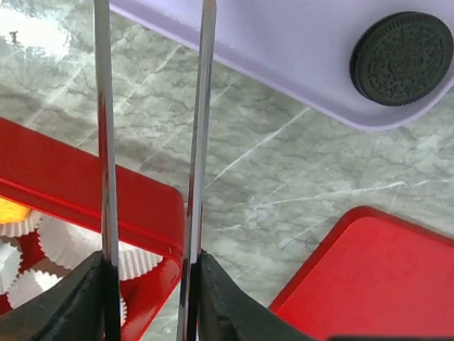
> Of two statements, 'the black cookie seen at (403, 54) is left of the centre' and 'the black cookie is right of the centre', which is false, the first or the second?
The first
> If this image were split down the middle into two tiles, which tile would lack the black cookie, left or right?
Left
